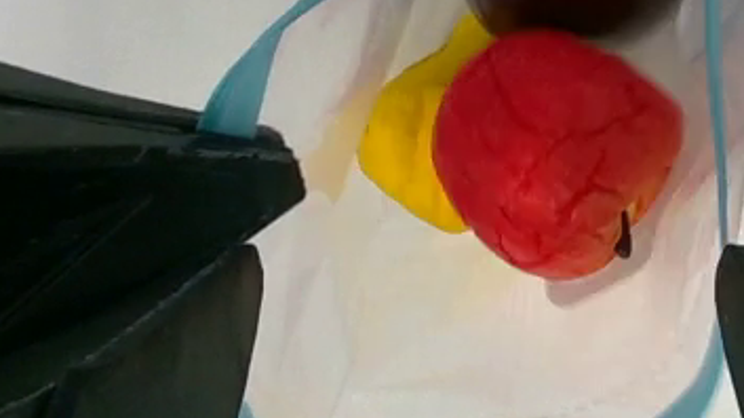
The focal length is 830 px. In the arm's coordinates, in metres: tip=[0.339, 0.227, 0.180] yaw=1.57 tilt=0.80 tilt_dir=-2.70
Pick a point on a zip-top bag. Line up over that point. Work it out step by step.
Zip-top bag: pixel (445, 381)
Where the gripper would land: (581, 204)
Gap right in the image ≈ -0.100 m
Gap up in the image ≈ -0.110 m
Image right, in the arm's axes = (cos(yaw), sin(yaw)) = (cos(1.57), sin(1.57)) = (0.001, 1.000)
Image up, in the arm's axes = (-sin(yaw), cos(yaw)) = (-1.000, 0.001)
Move = gap right × image right + gap up × image up = -0.100 × (0.001, 1.000) + (-0.110) × (-1.000, 0.001) = (0.110, -0.100) m
Goal = tip + move = (0.339, 0.227) + (0.110, -0.100) = (0.449, 0.127) m
Distance to move = √(0.110² + (-0.100)²) = 0.149 m
Lined up already (within 0.02 m)? 0.149 ≥ 0.02, so no
